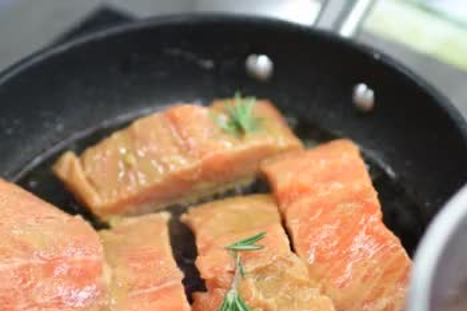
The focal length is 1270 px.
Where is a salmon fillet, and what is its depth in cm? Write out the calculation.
Pixel: (171, 159)
Opposite edges: (64, 183), (288, 130)
Size in pixels = √((288 - 64)² + (183 - 130)²) = 230 px
Actual size ≈ 12.9 cm
Depth = focal length · actual size / size in pixels = 1270 · 12.9 / 230 = 71.2 cm
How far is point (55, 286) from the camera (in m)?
0.620
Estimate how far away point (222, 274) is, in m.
0.636
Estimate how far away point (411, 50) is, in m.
0.797
